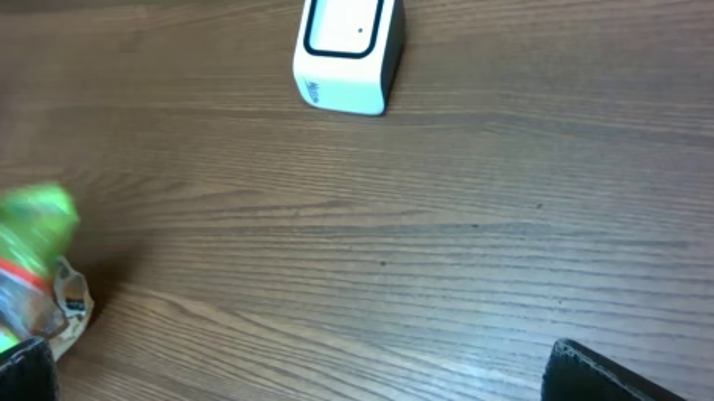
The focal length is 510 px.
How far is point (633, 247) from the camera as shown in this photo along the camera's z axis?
1.332ft

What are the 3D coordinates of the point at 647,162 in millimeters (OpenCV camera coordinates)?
(228, -31, 427)

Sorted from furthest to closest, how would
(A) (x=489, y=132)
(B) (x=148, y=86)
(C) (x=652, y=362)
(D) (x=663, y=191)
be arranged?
(B) (x=148, y=86) → (A) (x=489, y=132) → (D) (x=663, y=191) → (C) (x=652, y=362)

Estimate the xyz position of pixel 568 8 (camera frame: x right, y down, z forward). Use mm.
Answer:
(199, -183, 497)

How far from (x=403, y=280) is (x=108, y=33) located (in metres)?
0.542

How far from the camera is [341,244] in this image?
1.517 ft

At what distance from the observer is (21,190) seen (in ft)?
1.943

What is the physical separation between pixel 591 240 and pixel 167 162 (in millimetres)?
424

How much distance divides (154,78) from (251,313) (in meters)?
0.335

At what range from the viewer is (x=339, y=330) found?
435 mm

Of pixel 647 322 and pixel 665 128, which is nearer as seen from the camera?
pixel 647 322

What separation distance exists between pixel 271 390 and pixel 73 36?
1.918 feet

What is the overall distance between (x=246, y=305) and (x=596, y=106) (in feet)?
1.161

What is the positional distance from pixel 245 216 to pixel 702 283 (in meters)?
0.374

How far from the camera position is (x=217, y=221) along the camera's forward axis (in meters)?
0.504

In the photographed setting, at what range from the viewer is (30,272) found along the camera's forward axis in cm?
34.7

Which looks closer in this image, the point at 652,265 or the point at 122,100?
the point at 652,265

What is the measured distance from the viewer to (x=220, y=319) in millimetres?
464

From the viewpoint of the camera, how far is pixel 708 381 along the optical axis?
36.5 centimetres

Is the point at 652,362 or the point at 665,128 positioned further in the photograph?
the point at 665,128

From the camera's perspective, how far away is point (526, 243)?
16.75 inches

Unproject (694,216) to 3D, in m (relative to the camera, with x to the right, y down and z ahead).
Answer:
(0.248, 0.011, 0.404)

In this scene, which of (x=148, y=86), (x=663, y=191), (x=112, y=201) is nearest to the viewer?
(x=663, y=191)
